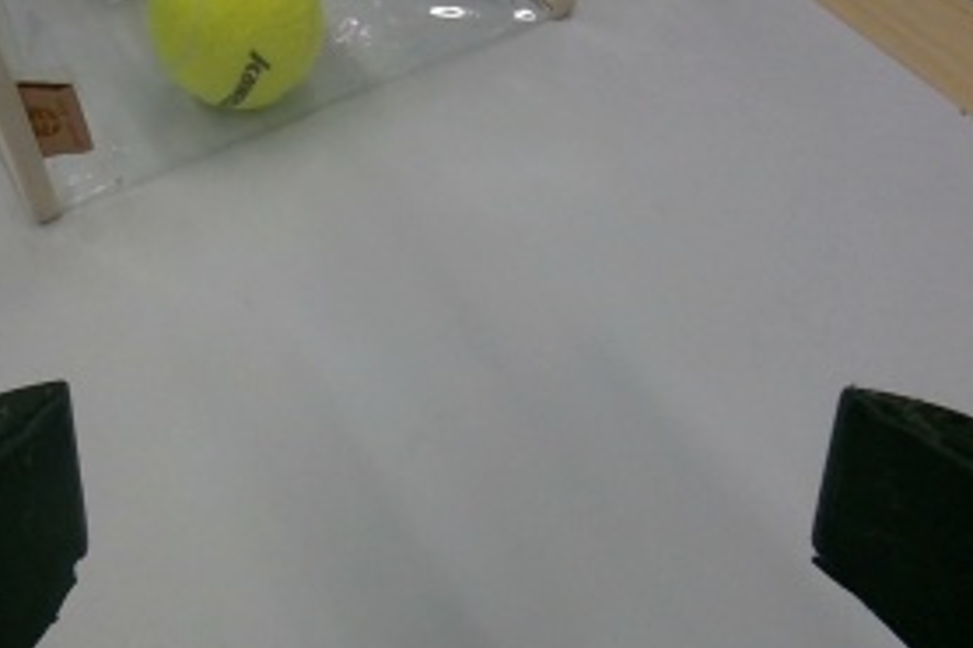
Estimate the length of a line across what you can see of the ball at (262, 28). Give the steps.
Real size ≈ 6.3 cm
Edges: (152, 28), (323, 28)
Size in the image = 323 - 152 = 171 px
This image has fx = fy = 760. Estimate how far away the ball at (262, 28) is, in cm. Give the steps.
Distance from the camera = focal length × real size / size in the image = 760 × 6.3 / 171 = 28.0 cm
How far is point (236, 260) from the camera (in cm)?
27.8
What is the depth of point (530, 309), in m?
0.27
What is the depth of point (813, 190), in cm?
29.1
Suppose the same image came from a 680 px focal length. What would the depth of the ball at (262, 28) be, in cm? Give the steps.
Distance from the camera = focal length × real size / size in the image = 680 × 6.3 / 171 = 25.1 cm
